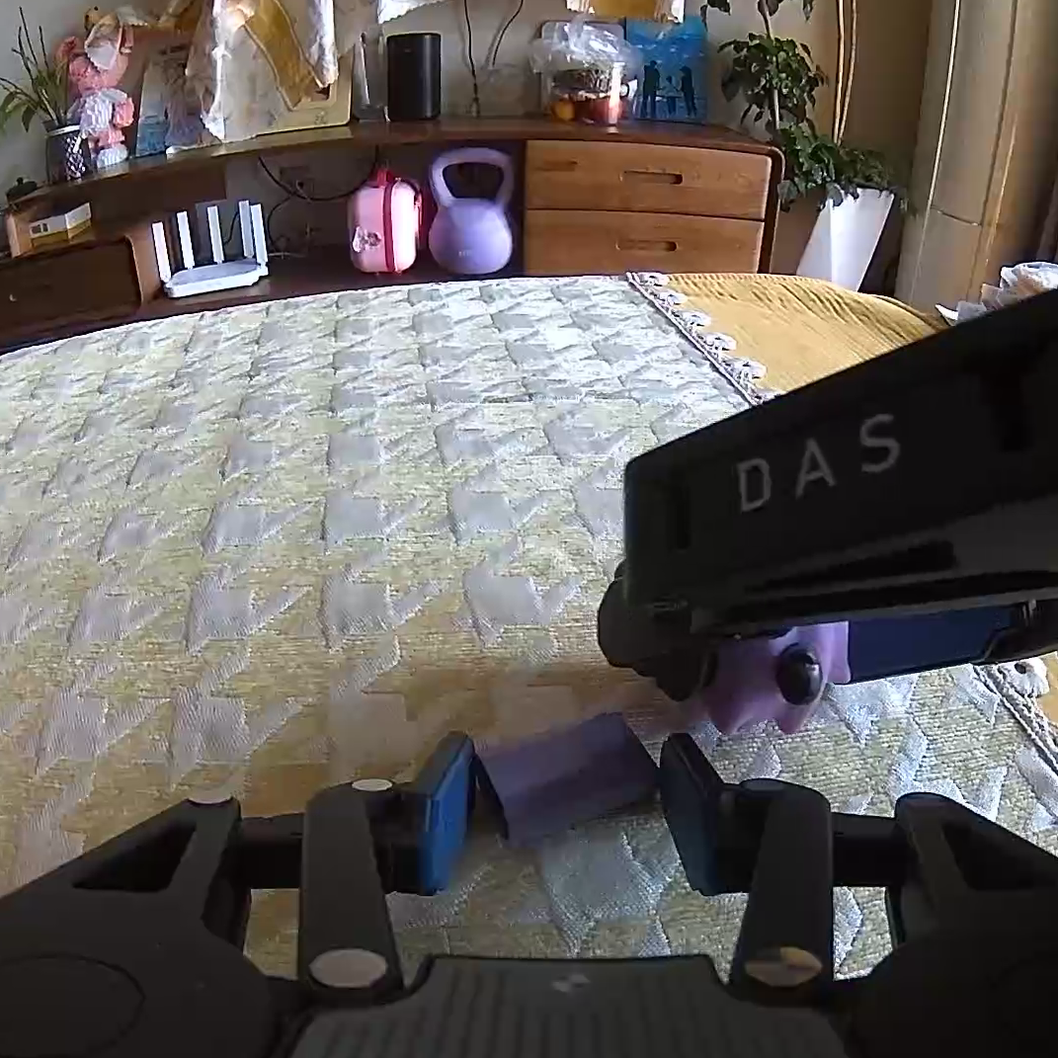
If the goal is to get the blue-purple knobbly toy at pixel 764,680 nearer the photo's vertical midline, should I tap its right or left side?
Right
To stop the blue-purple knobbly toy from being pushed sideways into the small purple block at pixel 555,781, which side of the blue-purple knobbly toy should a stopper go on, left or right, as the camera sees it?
Left
